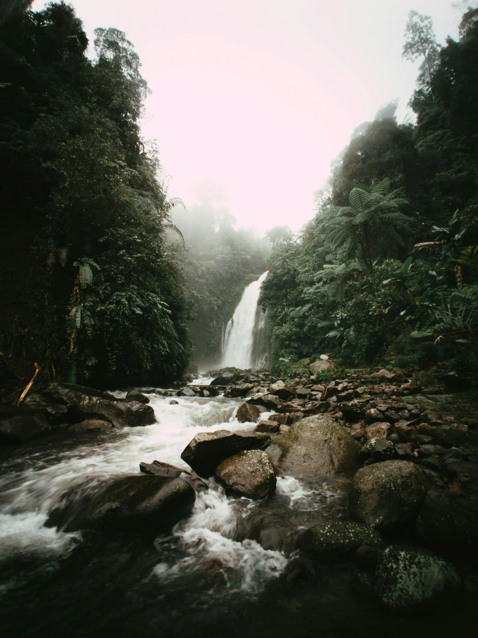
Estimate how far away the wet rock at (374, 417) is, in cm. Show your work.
Endpoints: (364, 417), (383, 417)
Physical span ≈ 32.8 cm
Apparent span = 383 - 364 = 19 px
Focal length ≈ 260 px
Depth = focal length · physical span / apparent span = 260 · 32.8 / 19 = 448.8 cm
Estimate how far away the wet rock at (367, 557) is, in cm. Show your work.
Endpoints: (356, 550), (380, 556)
Physical span ≈ 18.2 cm
Apparent span = √((380 - 356)² + (556 - 550)²) = 25 px
Depth = focal length · physical span / apparent span = 260 · 18.2 / 25 = 189.3 cm
